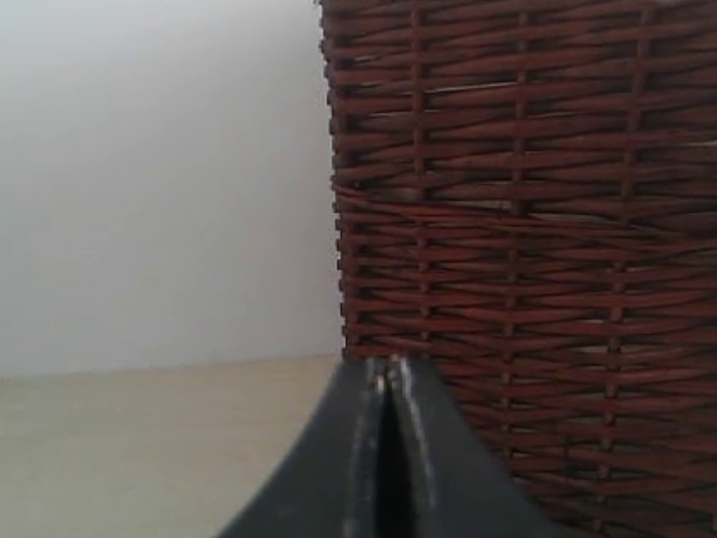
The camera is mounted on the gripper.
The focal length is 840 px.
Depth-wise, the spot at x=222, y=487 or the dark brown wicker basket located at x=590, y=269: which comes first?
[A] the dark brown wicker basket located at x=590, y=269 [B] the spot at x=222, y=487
[A]

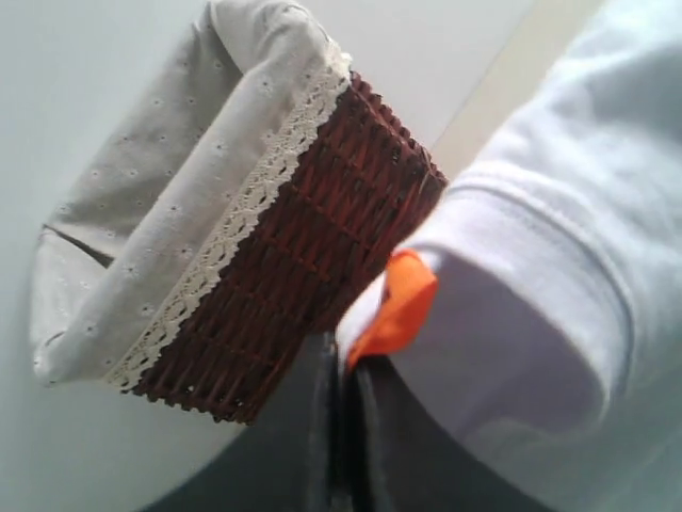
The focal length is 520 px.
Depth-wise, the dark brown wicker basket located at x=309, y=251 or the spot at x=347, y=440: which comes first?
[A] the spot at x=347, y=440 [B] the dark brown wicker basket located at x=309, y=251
[A]

